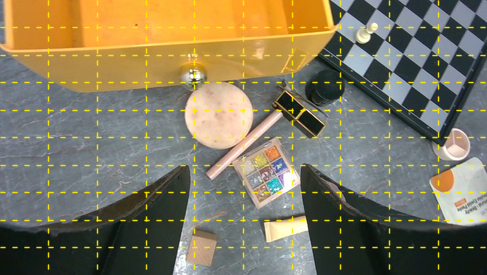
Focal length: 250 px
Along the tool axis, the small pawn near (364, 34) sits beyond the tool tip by 25.5 centimetres.
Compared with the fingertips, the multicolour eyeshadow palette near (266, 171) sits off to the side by 2.8 centimetres to the right.
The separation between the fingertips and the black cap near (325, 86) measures 22.7 centimetres.
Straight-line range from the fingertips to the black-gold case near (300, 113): 20.2 centimetres.
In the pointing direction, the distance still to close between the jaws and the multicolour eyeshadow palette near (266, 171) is 9.5 centimetres.
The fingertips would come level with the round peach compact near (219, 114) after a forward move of 14.9 centimetres.
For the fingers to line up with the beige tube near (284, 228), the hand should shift 5.0 centimetres to the right.
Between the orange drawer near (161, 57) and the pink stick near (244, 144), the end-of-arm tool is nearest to the orange drawer.
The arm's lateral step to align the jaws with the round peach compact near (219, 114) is 3.4 centimetres to the left.
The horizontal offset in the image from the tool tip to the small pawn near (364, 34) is 17.1 centimetres to the right.
